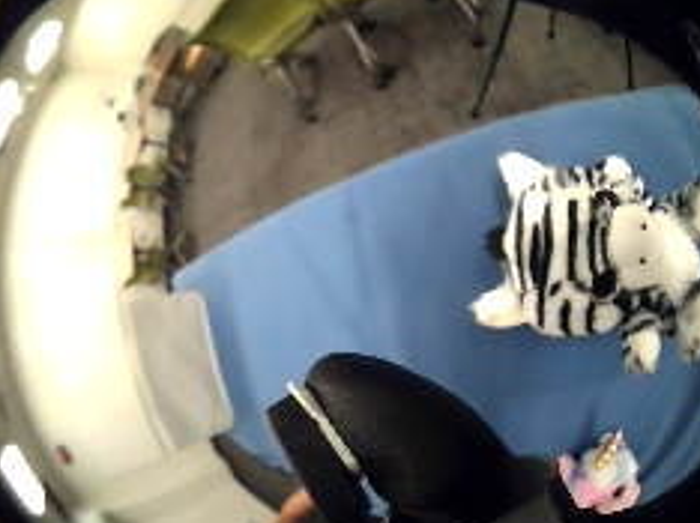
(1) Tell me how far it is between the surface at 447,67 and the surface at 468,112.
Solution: 0.243 m
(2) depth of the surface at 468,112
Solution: 0.728 m
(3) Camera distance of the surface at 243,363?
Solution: 0.385 m
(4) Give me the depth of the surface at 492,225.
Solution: 0.195 m
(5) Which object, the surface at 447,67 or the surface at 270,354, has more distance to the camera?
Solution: The surface at 447,67
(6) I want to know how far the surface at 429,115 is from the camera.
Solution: 0.799 m
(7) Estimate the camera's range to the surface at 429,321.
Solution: 0.228 m
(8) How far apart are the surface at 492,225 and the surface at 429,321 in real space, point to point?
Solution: 0.109 m
